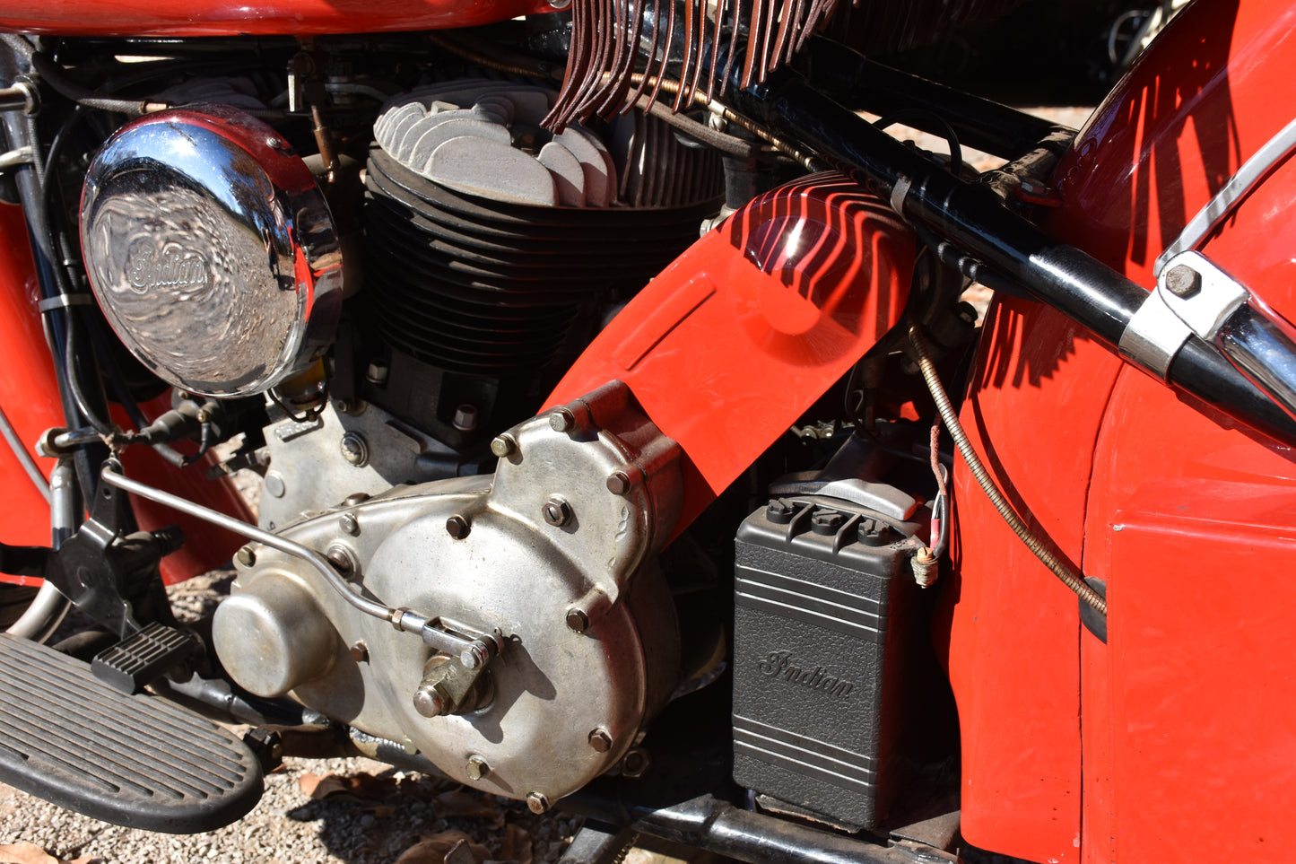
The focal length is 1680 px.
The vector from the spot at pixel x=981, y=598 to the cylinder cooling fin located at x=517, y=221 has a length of 36.5 cm.
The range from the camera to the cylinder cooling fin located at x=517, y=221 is 104.6 cm.
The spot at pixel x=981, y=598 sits 94.4 cm from the camera.
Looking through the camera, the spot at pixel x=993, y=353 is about 93.7 cm away.
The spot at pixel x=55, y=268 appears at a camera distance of 120.2 cm.
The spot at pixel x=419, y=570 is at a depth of 106.6 cm.
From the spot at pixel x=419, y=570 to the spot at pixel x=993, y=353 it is 38.5 cm.
